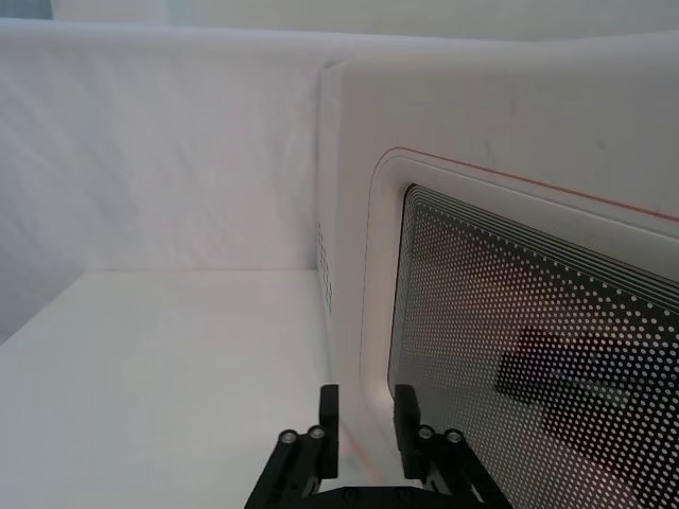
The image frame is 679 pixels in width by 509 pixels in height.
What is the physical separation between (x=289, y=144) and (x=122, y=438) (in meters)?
0.347

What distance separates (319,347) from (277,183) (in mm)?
214

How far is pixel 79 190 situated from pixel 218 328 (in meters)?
0.244

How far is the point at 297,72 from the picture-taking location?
0.474m

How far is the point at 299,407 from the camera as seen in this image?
0.347m

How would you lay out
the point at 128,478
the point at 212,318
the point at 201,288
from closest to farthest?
the point at 128,478 < the point at 212,318 < the point at 201,288

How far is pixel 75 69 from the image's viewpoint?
17.48 inches

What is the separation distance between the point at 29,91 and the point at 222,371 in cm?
36.7

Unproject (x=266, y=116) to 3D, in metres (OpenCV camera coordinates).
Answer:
(-0.089, -0.161, 0.488)

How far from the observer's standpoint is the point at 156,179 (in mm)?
500

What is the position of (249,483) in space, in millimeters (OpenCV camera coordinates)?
(-63, 155, 284)

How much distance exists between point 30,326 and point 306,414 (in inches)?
11.92

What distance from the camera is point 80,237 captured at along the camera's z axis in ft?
1.689

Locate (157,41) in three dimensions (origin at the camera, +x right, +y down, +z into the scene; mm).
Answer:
(-199, -229, 447)

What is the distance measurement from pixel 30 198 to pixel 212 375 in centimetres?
32.7

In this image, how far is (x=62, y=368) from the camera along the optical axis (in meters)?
0.367

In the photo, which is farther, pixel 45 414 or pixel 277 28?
pixel 277 28

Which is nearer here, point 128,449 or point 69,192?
point 128,449

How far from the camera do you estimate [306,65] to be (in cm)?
47.2

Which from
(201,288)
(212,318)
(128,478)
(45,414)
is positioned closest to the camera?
(128,478)

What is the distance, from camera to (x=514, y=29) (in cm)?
60.0

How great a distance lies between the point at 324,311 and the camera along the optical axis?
47.0 cm

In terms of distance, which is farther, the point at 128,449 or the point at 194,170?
the point at 194,170
